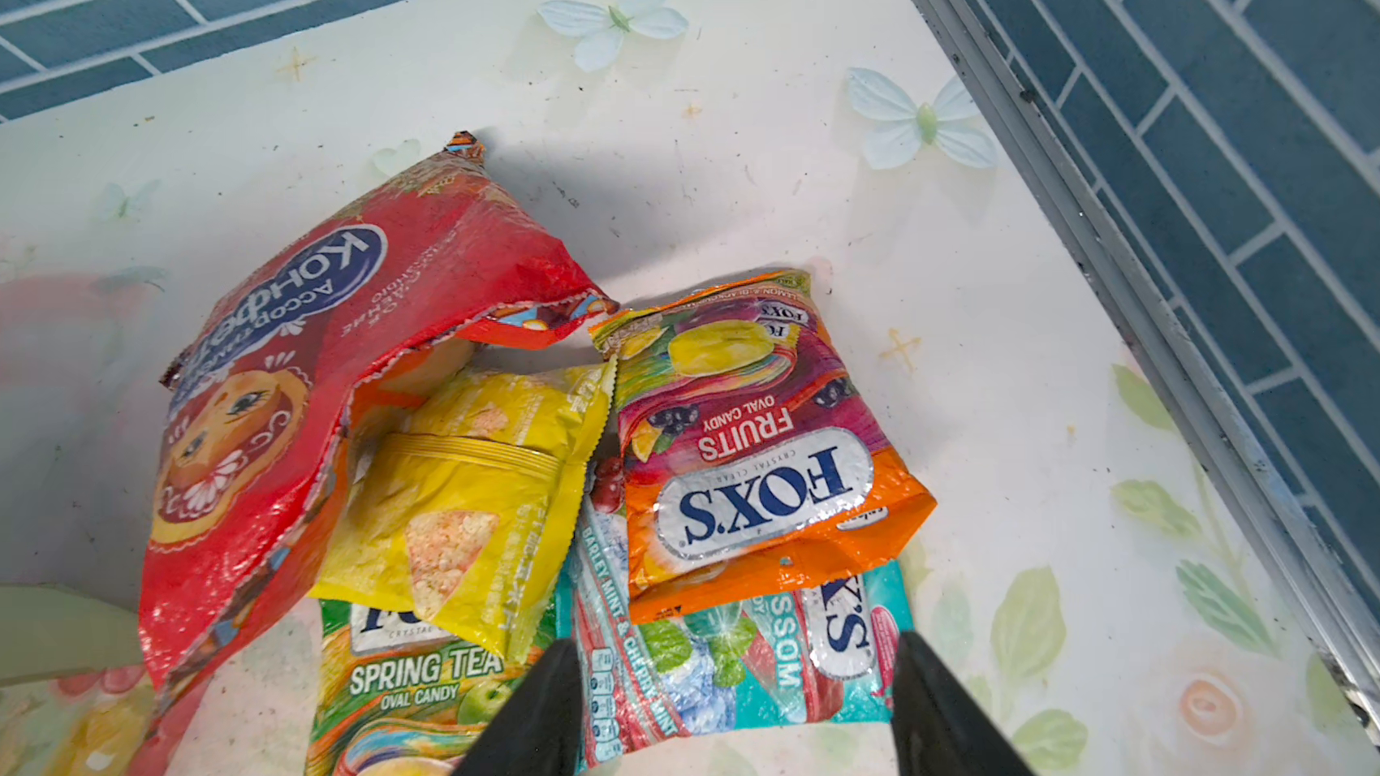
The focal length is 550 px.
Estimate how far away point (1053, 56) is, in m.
0.399
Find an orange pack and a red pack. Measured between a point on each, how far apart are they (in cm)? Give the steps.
Orange pack: at (775, 498), depth ≈ 24.2 cm
Red pack: at (429, 272), depth ≈ 22.9 cm
Gap across the image ≈ 17.3 cm
Depth gap = 24.2 - 22.9 = 1.3 cm
Straight-line distance = √(gap across the image² + depth gap²) = √(17.3² + 1.3²) = 17.3 cm
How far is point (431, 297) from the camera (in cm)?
20.8
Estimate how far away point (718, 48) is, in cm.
40.7
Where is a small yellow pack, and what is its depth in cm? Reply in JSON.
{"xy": [450, 539], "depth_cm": 24.2}
